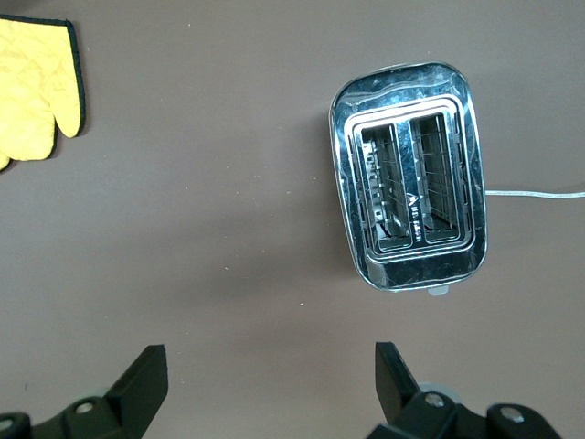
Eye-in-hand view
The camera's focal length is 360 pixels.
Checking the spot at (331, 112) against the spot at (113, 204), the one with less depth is the spot at (331, 112).
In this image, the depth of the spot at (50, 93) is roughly 0.583 meters.
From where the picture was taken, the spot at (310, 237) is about 0.590 meters away.
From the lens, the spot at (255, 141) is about 0.573 meters away.
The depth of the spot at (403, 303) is 0.593 meters.
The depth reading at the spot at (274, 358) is 0.638 meters.
